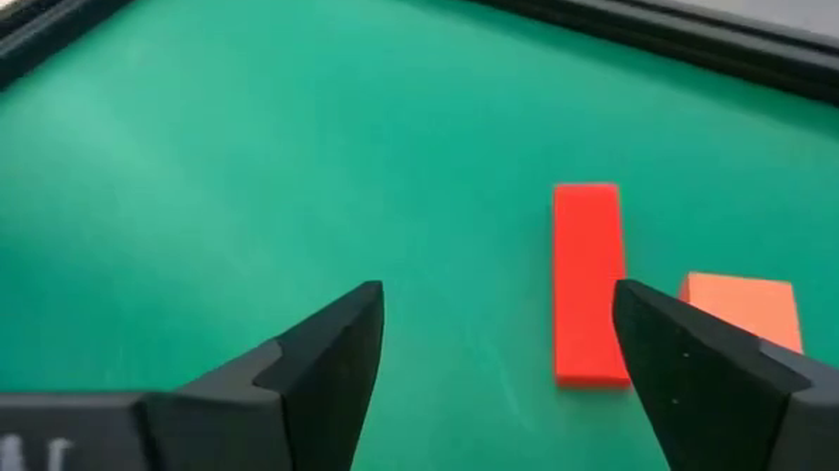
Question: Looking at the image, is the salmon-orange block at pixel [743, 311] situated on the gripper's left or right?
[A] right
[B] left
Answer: [A]

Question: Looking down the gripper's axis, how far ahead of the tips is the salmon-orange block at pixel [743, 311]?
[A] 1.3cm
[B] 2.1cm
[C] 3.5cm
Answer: [C]

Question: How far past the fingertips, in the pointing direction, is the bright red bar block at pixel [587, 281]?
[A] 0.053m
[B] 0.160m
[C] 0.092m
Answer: [A]

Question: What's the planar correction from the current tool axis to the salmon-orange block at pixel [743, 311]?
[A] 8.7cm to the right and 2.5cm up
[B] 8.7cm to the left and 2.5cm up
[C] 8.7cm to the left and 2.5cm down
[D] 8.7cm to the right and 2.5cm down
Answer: [D]

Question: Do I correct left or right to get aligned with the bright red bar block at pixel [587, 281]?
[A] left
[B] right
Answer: [B]

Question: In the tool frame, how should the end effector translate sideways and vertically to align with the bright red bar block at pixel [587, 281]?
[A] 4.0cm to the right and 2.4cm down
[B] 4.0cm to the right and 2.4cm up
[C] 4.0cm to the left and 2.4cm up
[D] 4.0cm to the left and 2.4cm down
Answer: [A]

